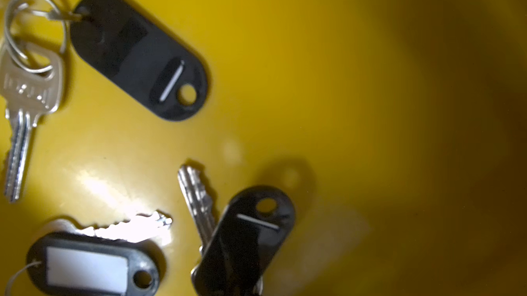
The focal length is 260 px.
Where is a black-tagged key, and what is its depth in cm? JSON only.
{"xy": [121, 43], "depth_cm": 8.5}
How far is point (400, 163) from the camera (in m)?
0.094
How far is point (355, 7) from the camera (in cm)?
8.6
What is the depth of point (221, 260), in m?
0.090
